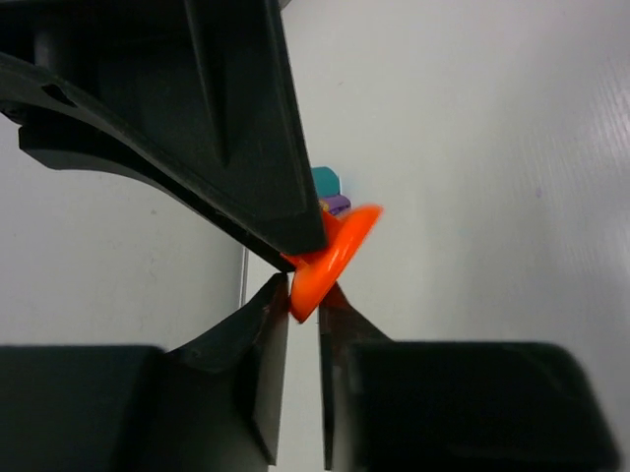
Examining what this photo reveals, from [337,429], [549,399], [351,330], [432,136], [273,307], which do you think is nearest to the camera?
[549,399]

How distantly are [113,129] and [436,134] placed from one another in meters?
0.341

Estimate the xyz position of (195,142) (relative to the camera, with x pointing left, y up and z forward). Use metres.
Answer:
(0.034, 0.027, 0.106)

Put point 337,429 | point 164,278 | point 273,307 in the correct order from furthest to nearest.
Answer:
1. point 164,278
2. point 273,307
3. point 337,429

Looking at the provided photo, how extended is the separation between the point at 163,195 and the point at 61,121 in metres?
0.512

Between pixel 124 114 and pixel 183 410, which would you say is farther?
pixel 124 114

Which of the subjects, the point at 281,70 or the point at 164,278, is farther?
the point at 164,278

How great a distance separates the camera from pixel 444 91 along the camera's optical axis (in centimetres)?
38.8

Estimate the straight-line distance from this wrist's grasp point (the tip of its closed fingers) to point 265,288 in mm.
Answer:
25

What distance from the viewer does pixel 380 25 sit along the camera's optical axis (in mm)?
491

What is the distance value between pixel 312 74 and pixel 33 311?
50.9 centimetres

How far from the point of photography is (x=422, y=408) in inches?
1.18

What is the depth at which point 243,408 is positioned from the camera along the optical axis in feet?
0.213

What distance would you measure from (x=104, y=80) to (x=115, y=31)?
15mm

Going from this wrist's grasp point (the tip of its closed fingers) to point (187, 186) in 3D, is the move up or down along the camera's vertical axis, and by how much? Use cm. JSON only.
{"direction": "up", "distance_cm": 3.2}

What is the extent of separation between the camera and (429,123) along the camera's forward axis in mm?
395

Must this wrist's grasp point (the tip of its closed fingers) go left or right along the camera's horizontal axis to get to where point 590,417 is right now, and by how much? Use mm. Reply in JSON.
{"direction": "right", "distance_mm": 27}

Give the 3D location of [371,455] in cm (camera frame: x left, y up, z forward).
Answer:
(-0.4, -1.6, 2.8)

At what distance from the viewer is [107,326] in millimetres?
535

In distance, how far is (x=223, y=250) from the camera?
2.226ft

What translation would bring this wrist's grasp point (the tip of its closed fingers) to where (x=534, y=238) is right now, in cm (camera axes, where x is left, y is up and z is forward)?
(-17.1, 1.8, 14.2)

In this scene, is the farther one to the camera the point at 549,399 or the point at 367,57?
the point at 367,57

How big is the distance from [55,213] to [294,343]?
0.375 meters

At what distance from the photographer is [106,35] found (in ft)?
0.354

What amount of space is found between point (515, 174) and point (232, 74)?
0.277m

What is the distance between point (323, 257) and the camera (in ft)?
0.384

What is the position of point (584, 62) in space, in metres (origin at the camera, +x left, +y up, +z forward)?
(-0.204, 0.137, 0.291)
